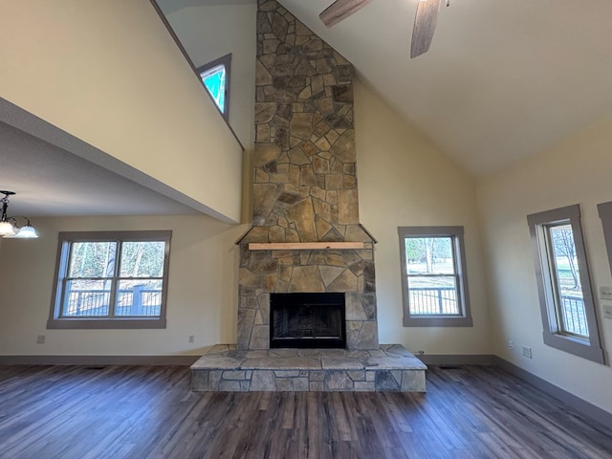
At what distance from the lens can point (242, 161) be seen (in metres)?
4.68

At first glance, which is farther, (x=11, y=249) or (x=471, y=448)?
(x=11, y=249)

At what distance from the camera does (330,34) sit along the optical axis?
4.29m

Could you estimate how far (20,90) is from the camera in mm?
1045

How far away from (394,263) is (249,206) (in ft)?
8.70

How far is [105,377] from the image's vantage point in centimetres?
390

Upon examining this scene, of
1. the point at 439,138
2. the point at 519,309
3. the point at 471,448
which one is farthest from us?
the point at 439,138

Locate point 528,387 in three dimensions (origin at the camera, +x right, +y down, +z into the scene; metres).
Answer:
(2.82, 2.01, 3.40)

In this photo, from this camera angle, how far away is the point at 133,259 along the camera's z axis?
186 inches

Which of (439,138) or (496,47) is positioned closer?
(496,47)

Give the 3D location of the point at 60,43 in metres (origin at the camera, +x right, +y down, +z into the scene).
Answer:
(-1.12, -0.85, 1.22)

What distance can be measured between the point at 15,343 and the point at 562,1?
8.08m

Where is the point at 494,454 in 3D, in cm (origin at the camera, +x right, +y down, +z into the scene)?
(158, 189, 224)

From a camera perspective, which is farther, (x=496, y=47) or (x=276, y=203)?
(x=276, y=203)

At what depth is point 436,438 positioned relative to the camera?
245 cm

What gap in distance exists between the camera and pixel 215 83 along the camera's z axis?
196 inches

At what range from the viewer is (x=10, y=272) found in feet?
15.1

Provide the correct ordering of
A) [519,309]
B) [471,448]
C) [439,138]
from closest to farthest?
[471,448], [519,309], [439,138]

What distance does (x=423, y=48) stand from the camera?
2146 millimetres

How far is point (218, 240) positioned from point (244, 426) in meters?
2.80

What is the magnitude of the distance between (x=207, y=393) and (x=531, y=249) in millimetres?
4545

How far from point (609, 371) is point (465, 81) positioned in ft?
11.0

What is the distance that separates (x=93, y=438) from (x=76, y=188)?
8.59ft
